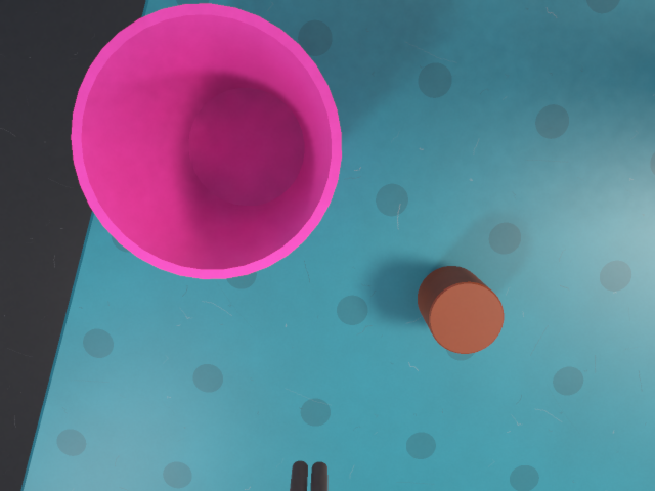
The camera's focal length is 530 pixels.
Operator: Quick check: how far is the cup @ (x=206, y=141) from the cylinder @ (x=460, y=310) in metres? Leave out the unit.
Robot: 0.129
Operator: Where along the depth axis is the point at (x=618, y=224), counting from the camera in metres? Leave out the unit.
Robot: 0.237
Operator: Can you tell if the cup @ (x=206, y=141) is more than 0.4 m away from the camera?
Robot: No.
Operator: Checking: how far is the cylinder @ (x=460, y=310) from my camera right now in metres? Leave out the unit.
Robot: 0.213
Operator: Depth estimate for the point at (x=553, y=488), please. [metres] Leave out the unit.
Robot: 0.262
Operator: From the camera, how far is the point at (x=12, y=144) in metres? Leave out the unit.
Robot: 0.916
